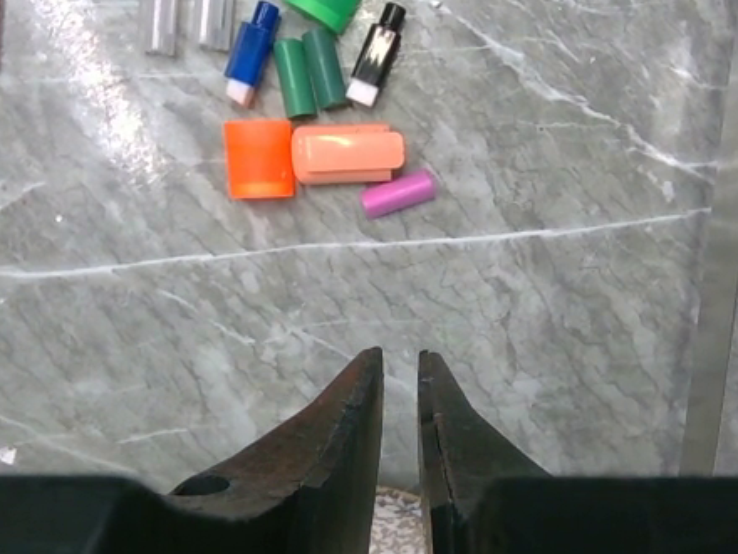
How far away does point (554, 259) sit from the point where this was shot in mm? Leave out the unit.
286
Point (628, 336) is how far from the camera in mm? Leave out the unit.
290
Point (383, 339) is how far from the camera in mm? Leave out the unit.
292
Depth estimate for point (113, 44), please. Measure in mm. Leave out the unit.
277
